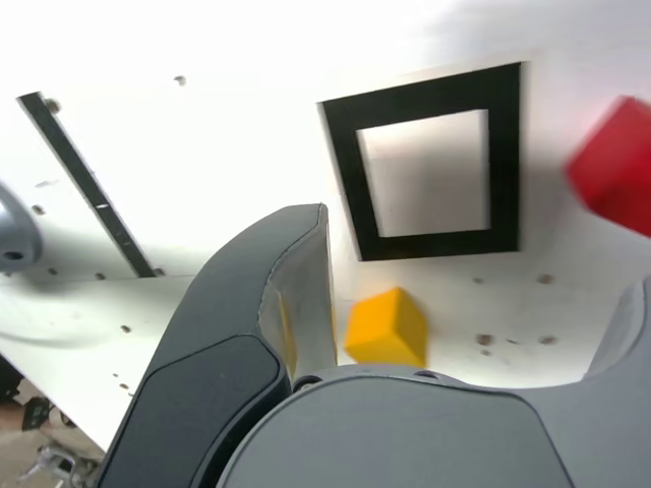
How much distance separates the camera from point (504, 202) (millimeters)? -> 217 millimeters
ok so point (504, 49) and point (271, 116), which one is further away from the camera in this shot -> point (271, 116)
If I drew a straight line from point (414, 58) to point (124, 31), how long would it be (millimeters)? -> 151 millimeters
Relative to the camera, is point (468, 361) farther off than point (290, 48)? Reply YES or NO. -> YES
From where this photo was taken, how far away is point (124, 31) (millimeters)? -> 207 millimeters
